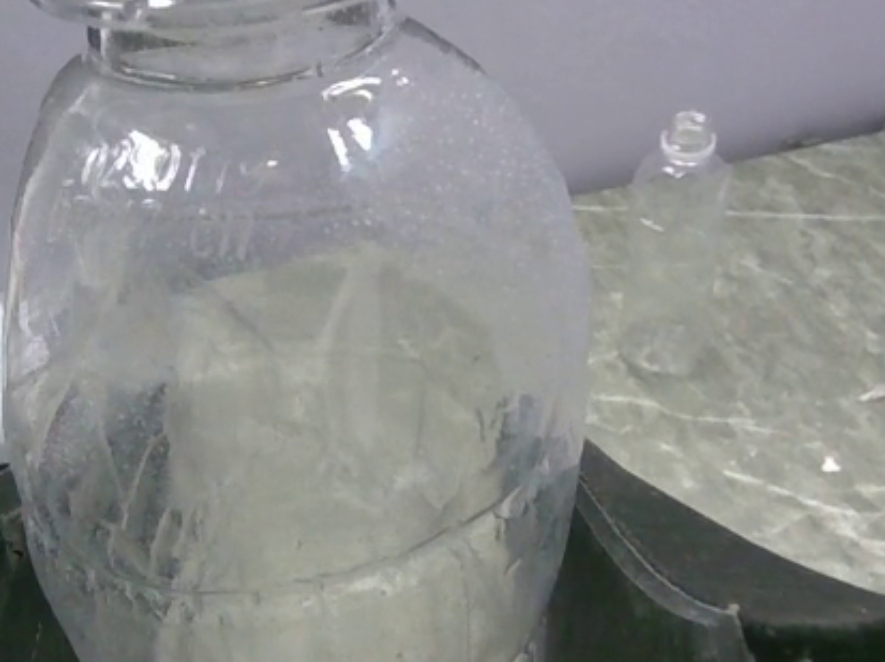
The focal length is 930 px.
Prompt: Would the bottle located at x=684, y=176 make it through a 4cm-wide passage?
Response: no

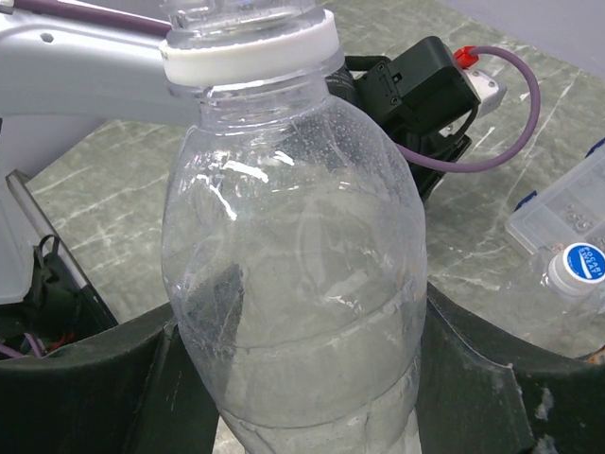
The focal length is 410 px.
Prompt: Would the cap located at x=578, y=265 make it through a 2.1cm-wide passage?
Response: no

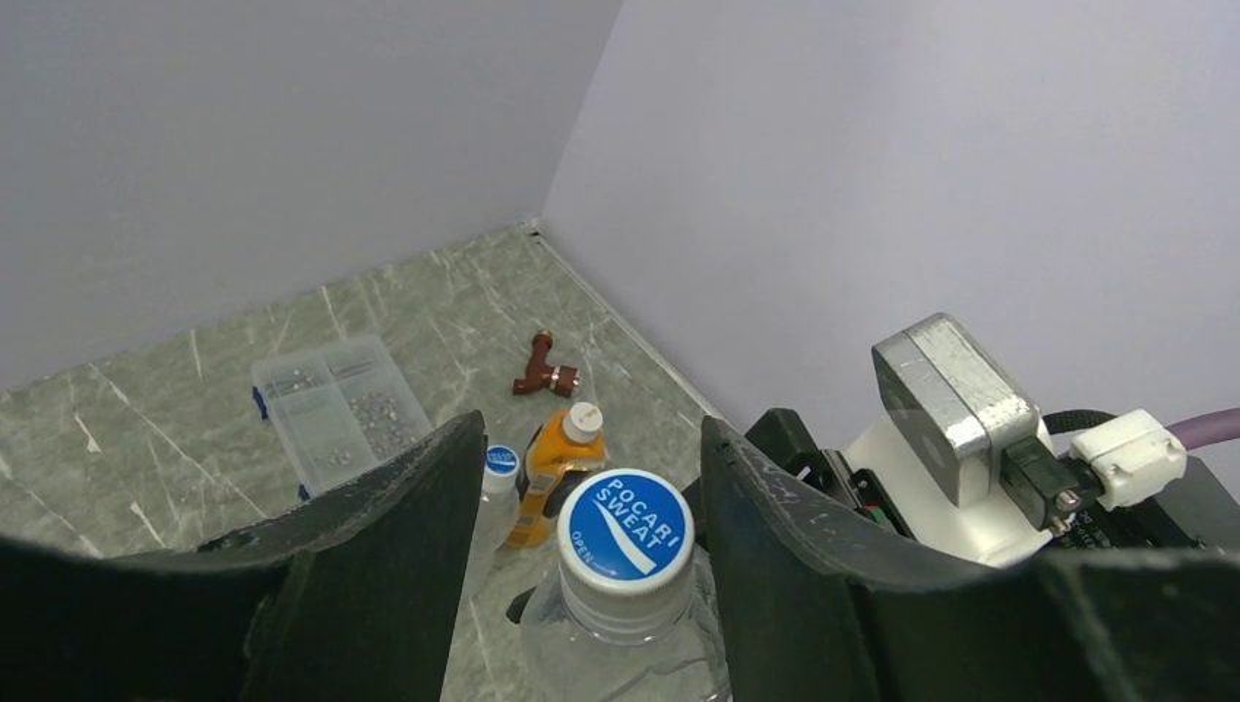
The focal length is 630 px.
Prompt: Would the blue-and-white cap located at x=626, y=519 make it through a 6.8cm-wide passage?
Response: yes

